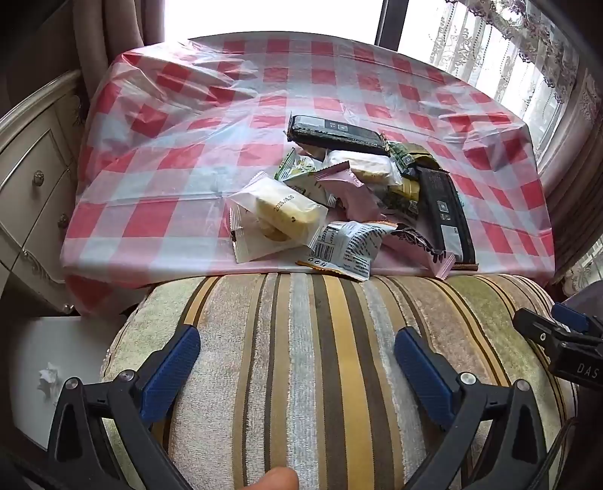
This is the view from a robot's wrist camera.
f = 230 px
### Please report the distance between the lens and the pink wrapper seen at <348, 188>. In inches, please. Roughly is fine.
Roughly 8 in.

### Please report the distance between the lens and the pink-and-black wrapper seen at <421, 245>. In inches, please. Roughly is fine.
Roughly 7 in.

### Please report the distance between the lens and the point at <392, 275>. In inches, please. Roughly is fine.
Roughly 7 in.

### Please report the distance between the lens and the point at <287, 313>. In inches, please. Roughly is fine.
Roughly 5 in.

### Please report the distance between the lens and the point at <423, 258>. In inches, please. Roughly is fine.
Roughly 7 in.

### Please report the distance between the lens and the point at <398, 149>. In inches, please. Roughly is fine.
Roughly 10 in.

